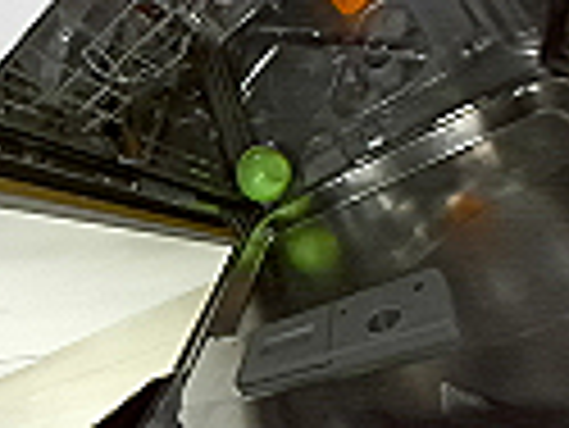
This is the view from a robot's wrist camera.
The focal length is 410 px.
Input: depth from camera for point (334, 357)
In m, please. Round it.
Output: 0.31
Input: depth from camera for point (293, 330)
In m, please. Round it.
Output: 0.37
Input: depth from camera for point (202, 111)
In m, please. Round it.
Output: 0.81
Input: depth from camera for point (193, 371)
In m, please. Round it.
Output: 0.43
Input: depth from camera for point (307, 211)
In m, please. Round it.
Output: 0.67
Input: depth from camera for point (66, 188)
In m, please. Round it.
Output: 0.47
